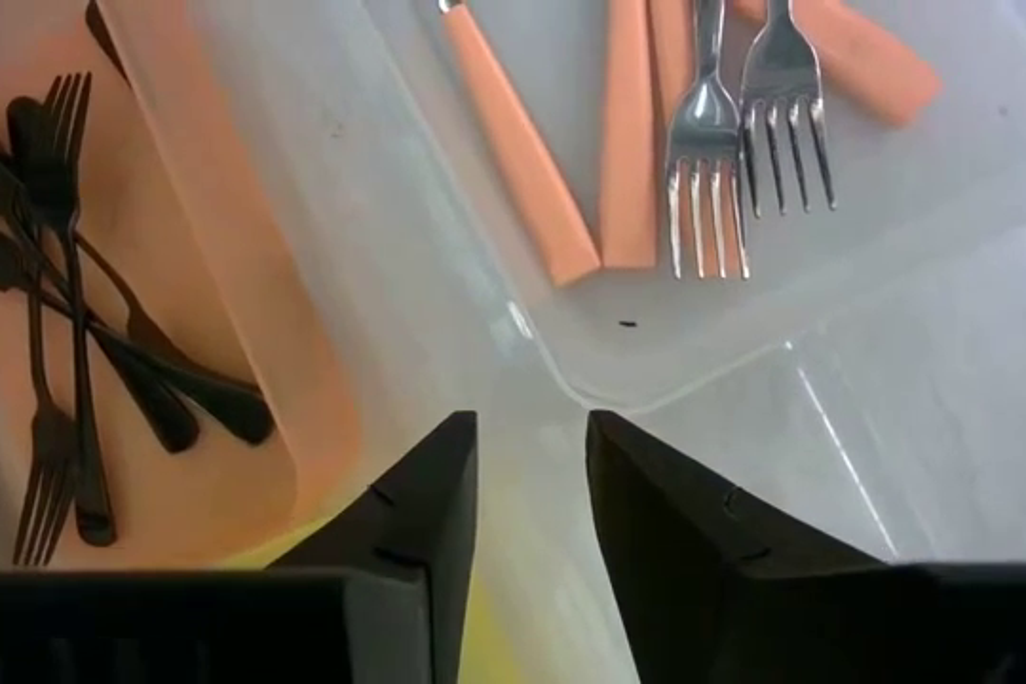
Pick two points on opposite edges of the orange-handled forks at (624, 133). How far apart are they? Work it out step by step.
True size ~ 1.8 cm
Edges: (603, 133), (654, 133)
Size in the image = 654 - 603 = 51 px
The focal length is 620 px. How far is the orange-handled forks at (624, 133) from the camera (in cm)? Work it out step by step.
Distance from the camera = focal length * true size / size in the image = 620 * 1.8 / 51 = 21.9 cm
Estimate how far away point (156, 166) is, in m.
0.268
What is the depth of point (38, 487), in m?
0.285
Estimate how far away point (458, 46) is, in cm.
23.1
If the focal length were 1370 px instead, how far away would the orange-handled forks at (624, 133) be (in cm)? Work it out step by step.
Distance from the camera = focal length * true size / size in the image = 1370 * 1.8 / 51 = 48.4 cm
